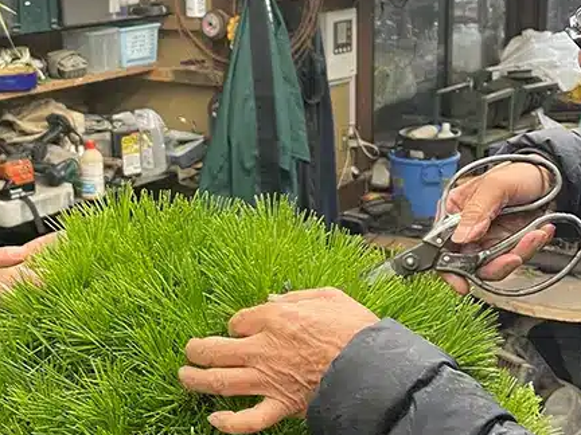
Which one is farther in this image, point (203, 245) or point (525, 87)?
point (525, 87)

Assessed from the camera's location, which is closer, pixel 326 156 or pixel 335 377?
pixel 335 377

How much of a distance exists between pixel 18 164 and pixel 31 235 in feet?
1.25

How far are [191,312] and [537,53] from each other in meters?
5.97

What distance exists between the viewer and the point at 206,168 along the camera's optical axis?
3.82 metres

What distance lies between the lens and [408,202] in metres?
5.14

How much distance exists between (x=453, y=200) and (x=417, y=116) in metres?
5.49

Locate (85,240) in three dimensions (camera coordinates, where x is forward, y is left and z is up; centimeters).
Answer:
(102, 22, -3)

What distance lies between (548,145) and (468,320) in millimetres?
465

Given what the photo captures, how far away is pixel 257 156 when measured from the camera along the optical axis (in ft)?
12.3

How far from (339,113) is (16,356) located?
14.8 feet

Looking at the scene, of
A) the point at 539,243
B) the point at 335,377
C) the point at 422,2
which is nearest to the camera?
the point at 335,377

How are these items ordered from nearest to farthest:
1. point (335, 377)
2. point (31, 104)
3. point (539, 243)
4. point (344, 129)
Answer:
point (335, 377) < point (539, 243) < point (31, 104) < point (344, 129)

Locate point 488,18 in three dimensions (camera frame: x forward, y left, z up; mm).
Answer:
(7454, -1493, 1528)

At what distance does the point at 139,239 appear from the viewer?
102 centimetres

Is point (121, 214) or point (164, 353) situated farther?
point (121, 214)

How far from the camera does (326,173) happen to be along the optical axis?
431 cm

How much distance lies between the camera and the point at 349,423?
811 millimetres

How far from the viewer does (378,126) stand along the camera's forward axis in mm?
6447

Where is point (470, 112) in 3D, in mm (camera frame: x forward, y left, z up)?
(5931, -1067, 643)

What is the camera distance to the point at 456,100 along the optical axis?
20.0 feet

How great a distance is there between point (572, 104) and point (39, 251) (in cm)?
577

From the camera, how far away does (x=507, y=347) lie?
3.85 meters
